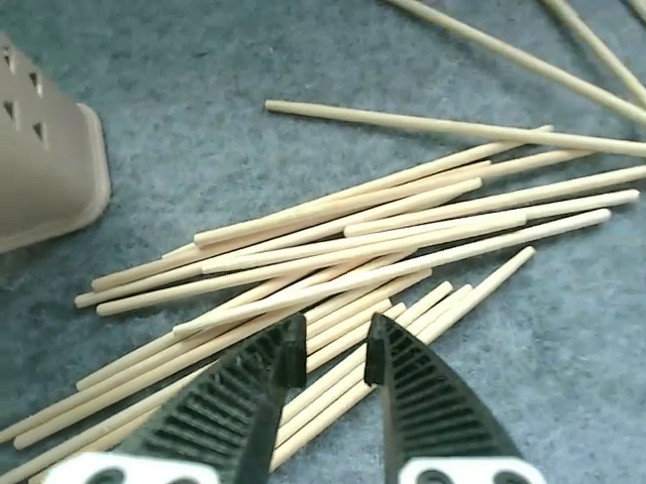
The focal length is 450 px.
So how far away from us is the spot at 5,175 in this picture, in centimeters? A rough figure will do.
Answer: 18
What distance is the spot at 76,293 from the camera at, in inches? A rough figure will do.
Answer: 9
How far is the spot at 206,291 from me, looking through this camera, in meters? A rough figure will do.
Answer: 0.21
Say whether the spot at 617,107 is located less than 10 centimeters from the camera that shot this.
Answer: no
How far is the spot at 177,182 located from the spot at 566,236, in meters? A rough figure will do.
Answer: 0.18
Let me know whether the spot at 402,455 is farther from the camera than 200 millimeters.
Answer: no
